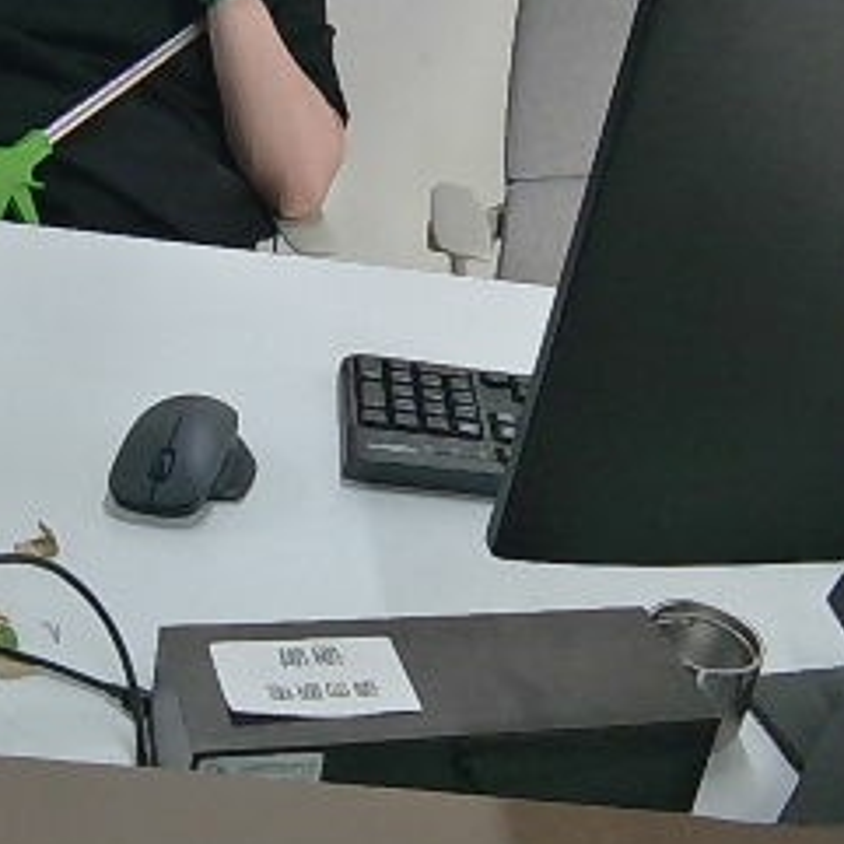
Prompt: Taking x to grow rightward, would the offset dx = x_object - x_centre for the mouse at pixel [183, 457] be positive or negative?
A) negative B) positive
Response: A)

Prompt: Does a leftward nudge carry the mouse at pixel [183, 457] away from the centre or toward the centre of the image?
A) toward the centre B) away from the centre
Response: B)

